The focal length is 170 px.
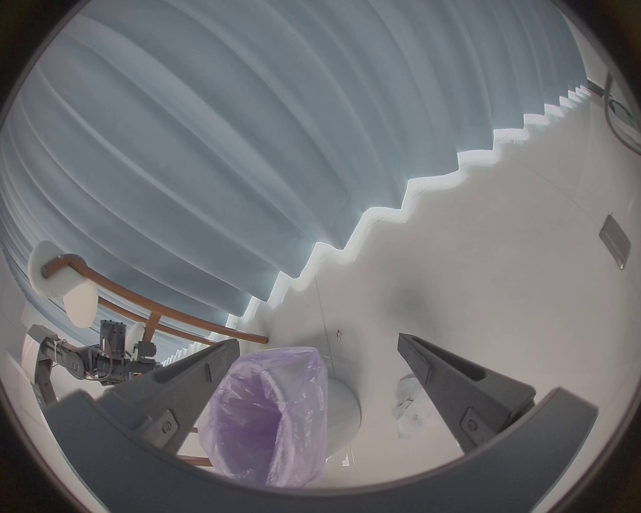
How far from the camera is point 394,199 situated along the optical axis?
0.485m

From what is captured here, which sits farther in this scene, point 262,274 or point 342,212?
point 262,274

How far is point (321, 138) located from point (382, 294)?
41.9 centimetres

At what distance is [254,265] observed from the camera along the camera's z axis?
2.038 ft

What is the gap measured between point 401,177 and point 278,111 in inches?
15.26

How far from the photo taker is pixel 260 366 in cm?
23.1

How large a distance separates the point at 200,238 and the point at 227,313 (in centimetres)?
43.5

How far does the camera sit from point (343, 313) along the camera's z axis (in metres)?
0.469

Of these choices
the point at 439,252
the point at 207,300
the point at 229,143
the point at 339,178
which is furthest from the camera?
the point at 207,300

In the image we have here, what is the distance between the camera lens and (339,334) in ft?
1.453

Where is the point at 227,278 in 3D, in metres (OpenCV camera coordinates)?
(-0.326, 0.071, 0.566)

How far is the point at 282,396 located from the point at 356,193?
53.7cm

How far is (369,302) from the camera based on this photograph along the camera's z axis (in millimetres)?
429

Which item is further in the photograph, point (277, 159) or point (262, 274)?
point (262, 274)

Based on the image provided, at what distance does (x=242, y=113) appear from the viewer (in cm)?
27.8

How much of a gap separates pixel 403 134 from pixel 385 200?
199 millimetres

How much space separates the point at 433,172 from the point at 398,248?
0.281m

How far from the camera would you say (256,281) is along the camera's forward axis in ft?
2.088

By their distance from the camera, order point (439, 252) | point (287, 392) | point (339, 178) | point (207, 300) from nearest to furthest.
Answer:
point (287, 392)
point (439, 252)
point (339, 178)
point (207, 300)

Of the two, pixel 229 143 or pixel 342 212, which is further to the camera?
pixel 342 212

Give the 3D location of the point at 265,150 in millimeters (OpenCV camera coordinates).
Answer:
(-118, -236, 335)

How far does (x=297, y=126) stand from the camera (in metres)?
0.347

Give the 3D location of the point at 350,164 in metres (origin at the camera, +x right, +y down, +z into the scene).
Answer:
(0.085, -0.252, 0.431)
